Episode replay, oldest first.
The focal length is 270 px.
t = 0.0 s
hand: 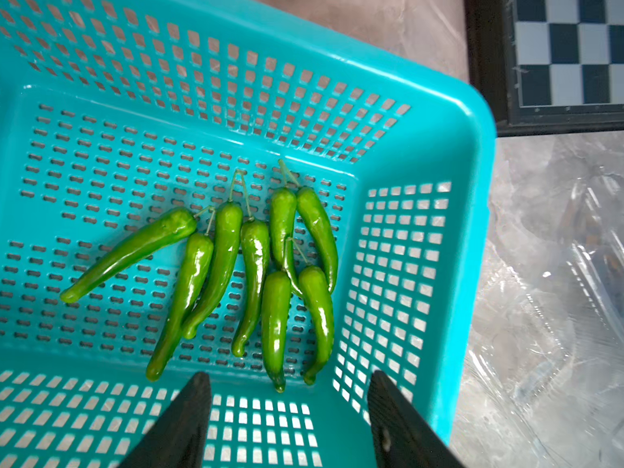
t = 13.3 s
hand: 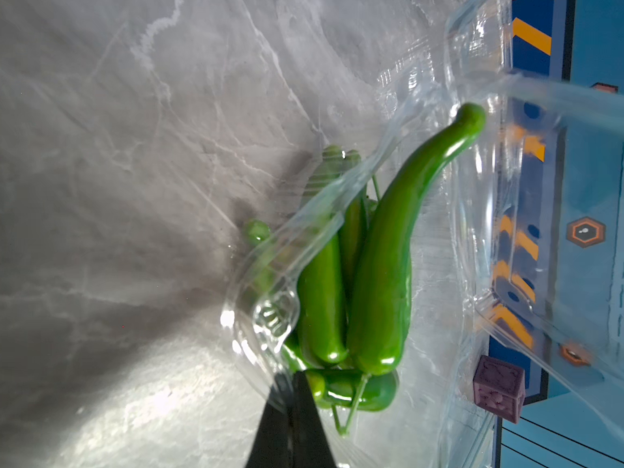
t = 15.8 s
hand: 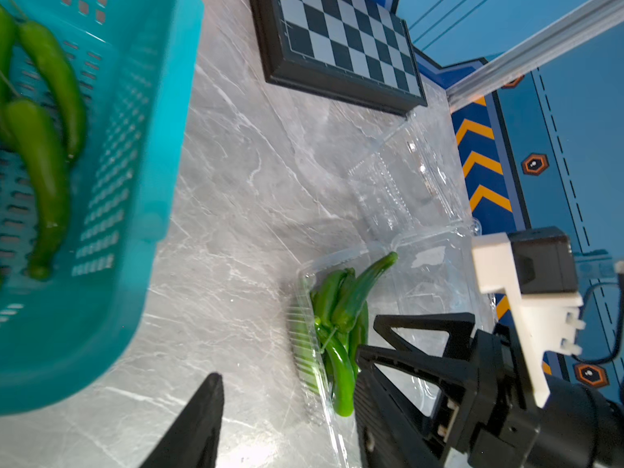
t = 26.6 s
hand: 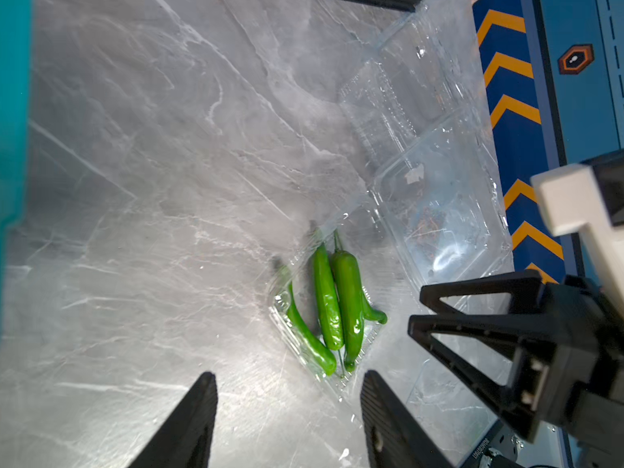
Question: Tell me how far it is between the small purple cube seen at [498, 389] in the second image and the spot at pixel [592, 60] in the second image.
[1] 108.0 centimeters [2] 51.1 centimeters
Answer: [2]

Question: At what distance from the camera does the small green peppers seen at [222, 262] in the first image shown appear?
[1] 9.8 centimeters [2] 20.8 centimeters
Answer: [2]

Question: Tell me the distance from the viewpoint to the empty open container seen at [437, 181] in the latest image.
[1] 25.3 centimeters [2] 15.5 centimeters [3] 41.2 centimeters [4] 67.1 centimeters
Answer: [3]

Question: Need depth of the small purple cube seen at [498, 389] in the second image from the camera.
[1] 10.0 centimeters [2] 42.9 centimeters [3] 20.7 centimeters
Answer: [2]

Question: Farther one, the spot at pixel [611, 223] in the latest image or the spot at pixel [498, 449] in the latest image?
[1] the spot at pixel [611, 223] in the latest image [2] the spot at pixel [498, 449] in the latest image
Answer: [2]

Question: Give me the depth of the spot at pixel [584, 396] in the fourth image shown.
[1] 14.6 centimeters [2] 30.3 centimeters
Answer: [1]

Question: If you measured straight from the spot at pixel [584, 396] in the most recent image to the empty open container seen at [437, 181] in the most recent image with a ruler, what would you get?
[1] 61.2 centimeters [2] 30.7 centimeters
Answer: [2]

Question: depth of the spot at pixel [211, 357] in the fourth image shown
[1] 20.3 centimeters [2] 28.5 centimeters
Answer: [1]

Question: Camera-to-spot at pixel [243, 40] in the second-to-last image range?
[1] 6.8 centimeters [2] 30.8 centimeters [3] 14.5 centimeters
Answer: [2]

